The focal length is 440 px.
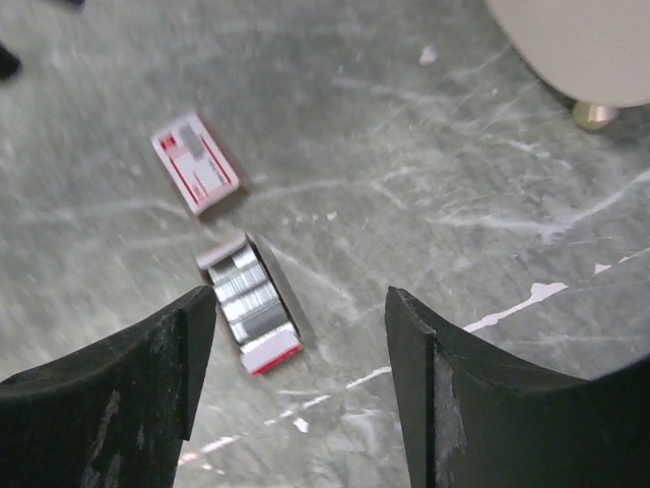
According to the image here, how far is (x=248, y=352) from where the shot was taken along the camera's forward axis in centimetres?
26.2

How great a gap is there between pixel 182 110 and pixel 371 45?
14.6cm

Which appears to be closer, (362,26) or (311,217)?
(311,217)

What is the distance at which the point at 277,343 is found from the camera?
0.256 metres

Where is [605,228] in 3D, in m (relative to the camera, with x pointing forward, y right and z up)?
(0.271, 0.172, 0.010)

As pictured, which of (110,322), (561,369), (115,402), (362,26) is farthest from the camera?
(362,26)

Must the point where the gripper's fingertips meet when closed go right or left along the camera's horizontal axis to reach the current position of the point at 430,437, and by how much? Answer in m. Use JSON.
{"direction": "right", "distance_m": 0.031}

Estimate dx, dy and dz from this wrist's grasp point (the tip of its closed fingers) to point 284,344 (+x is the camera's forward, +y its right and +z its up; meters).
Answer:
(0.106, -0.015, -0.040)

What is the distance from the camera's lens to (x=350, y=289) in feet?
0.904

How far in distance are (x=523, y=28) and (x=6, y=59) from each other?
0.376 m

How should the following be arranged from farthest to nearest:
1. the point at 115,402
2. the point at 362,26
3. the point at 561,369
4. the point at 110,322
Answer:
the point at 362,26 > the point at 110,322 > the point at 561,369 > the point at 115,402

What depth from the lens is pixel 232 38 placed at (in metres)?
0.333

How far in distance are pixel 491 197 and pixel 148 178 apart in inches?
9.16

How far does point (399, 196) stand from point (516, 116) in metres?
0.096

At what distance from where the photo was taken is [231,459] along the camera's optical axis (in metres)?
0.256

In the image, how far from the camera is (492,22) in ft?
1.034

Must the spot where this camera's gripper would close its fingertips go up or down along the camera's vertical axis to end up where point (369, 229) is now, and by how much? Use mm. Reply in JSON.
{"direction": "up", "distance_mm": 27}

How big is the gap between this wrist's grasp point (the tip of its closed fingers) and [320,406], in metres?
0.135

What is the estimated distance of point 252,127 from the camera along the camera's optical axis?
31.2cm

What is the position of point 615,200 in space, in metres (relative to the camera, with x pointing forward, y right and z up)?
(0.275, 0.180, 0.027)

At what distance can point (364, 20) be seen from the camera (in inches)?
12.84

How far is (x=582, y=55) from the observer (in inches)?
9.33

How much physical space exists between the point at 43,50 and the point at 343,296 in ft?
1.030

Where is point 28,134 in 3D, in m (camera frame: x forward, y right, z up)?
(0.328, -0.226, 0.083)

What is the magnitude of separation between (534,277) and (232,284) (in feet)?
0.606

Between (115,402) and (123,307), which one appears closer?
(115,402)
